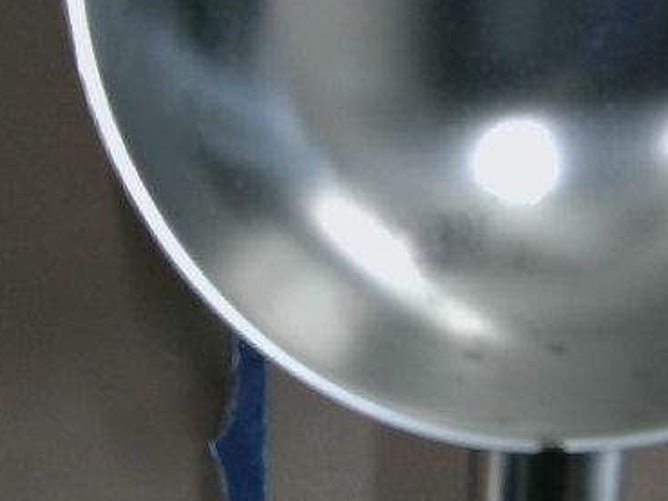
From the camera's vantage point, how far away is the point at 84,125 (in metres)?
0.125

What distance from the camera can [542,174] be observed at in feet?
0.399

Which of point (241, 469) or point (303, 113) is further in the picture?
point (241, 469)

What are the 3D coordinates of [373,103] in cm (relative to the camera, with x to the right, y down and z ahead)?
(0.6, -2.1, 12.0)

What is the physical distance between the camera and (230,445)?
14.8cm

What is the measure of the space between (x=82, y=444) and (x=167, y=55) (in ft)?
0.243

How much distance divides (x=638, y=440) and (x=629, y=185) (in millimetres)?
39

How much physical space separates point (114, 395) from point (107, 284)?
0.068 feet

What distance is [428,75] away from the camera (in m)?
0.120

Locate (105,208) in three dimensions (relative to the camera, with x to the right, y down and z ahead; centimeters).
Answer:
(-3.5, -0.6, 13.0)

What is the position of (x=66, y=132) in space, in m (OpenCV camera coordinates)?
(-0.039, -0.017, 0.125)

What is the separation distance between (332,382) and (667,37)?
0.226 feet

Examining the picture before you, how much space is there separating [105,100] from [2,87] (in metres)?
0.027

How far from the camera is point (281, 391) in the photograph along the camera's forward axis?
14.4 centimetres

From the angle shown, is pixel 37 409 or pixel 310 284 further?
pixel 37 409

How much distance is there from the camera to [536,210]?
0.121 m

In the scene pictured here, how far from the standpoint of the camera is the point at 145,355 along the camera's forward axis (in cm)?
14.1

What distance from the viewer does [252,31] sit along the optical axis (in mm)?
114

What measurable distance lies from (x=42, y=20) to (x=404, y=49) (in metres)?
0.051

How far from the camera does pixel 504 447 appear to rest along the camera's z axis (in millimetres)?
101

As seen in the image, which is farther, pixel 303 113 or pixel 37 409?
pixel 37 409
